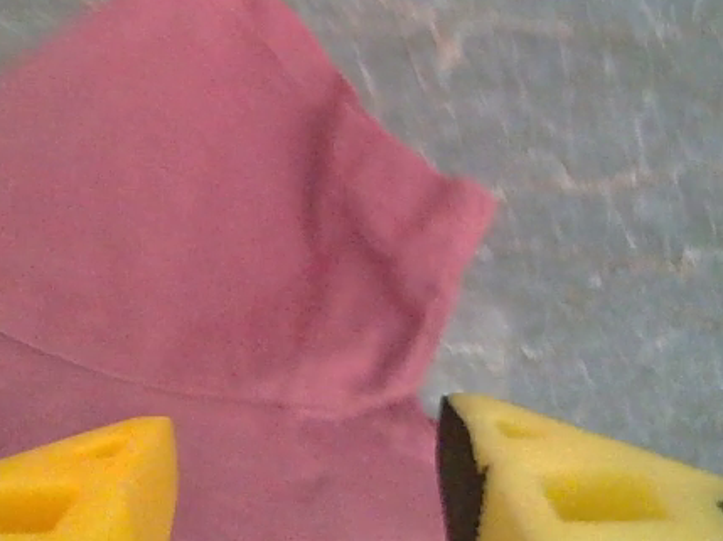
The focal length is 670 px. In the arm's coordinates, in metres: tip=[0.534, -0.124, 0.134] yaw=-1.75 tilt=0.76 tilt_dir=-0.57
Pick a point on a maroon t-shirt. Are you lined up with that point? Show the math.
Maroon t-shirt: pixel (154, 268)
Going straight down, the gripper lands at: (173, 386)
Gap right in the image ≈ -0.008 m
Gap up in the image ≈ 0.037 m
Image right, in the arm's axes = (cos(yaw), sin(yaw)) = (cos(-1.75), sin(-1.75)) = (-0.178, -0.984)
Image up, in the arm's axes = (-sin(yaw), cos(yaw)) = (0.984, -0.178)
Move = gap right * image right + gap up * image up = -0.008 * (-0.178, -0.984) + 0.037 * (0.984, -0.178) = (0.038, 0.001) m
Goal = tip + move = (0.534, -0.124) + (0.038, 0.001) = (0.572, -0.123) m
Distance to move = sqrt(0.038^2 + 0.001^2) = 0.038 m
Lined up (within 0.02 m)? 0.038 >= 0.02, so no
